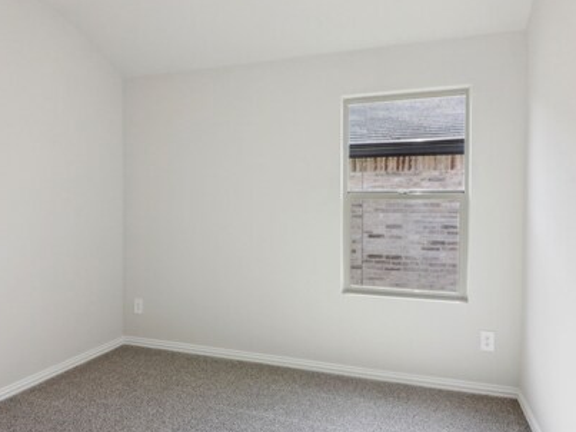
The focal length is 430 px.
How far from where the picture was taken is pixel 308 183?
10.7 ft

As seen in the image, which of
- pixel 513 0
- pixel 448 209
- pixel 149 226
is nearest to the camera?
pixel 513 0

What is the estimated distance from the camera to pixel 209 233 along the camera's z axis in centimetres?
357

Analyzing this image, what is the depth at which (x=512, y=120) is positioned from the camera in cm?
279

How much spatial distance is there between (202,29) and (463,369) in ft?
9.89

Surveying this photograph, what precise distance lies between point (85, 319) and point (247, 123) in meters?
2.04

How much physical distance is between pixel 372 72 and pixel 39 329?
2.99 m

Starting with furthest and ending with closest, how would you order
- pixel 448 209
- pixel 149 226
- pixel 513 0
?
1. pixel 149 226
2. pixel 448 209
3. pixel 513 0

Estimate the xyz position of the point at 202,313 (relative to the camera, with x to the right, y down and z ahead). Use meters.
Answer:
(-0.72, 0.82, 3.60)

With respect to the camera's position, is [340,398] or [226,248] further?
[226,248]

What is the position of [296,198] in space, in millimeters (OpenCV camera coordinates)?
(63, -137, 3301)

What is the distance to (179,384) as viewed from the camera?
301 cm

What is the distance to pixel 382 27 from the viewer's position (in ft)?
9.51

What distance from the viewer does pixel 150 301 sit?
12.4 feet

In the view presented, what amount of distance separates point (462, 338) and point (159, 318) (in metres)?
2.44

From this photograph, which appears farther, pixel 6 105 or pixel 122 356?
pixel 122 356

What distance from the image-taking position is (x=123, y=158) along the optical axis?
3810mm

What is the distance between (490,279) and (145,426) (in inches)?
91.8

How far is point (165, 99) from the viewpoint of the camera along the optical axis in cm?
367

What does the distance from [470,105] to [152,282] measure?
2.88 metres

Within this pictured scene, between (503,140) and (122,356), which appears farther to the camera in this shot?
(122,356)

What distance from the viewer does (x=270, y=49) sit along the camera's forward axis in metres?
3.22

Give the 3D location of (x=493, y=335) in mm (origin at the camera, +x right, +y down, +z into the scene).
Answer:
(1354, 787, 2857)
